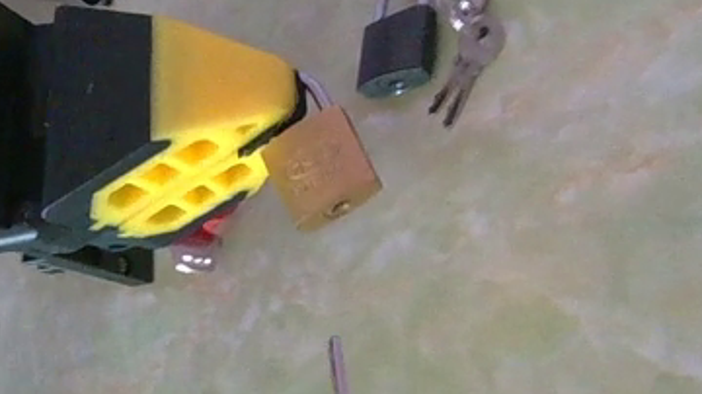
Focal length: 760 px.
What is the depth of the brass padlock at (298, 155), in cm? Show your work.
Physical size ≈ 2.5 cm
Edges: (270, 170), (352, 129)
Size in the image = √((352 - 270)² + (170 - 129)²) = 92 px
Depth = focal length × physical size / size in the image = 760 × 2.5 / 92 = 20.7 cm
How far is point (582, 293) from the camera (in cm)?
20.8
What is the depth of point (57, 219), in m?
0.197
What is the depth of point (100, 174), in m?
0.188
